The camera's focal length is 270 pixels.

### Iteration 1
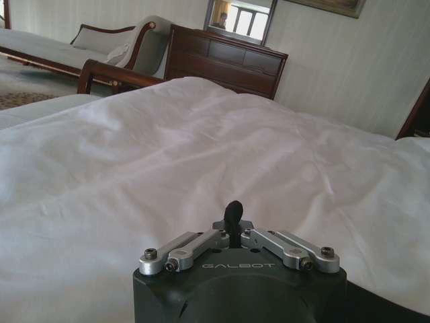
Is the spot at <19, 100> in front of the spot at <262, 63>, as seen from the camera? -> Yep
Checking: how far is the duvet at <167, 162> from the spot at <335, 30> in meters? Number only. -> 3.10
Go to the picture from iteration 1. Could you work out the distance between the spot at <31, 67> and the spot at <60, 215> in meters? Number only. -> 3.87
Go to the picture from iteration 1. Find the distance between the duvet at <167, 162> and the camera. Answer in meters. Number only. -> 0.38

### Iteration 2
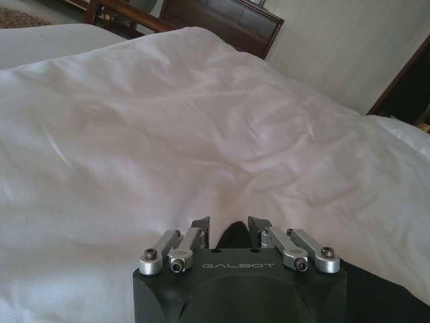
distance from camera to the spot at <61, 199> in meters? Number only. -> 0.17

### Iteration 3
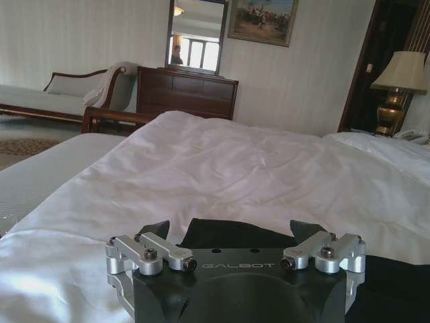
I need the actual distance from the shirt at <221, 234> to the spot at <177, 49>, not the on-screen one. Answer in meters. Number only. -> 3.37
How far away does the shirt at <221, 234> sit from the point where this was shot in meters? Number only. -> 0.42
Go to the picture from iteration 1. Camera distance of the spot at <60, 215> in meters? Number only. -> 0.23
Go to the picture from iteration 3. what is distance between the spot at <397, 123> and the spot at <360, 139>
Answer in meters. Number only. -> 1.26
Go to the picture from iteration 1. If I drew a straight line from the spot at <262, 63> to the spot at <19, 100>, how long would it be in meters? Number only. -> 2.17
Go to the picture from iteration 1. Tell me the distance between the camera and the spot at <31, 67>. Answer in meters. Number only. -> 3.21
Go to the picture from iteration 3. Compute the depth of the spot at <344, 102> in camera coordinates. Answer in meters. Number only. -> 3.66
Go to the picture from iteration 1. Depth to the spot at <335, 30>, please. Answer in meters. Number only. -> 2.79
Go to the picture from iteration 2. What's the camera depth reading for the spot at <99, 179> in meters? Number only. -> 0.21
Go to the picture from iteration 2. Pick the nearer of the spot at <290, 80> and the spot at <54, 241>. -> spot at <54, 241>
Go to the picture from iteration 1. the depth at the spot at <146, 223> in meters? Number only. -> 0.26
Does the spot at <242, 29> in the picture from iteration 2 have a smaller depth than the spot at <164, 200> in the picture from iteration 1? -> Nope
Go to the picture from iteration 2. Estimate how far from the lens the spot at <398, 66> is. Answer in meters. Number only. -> 3.10
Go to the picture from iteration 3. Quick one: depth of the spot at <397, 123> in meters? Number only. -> 2.41
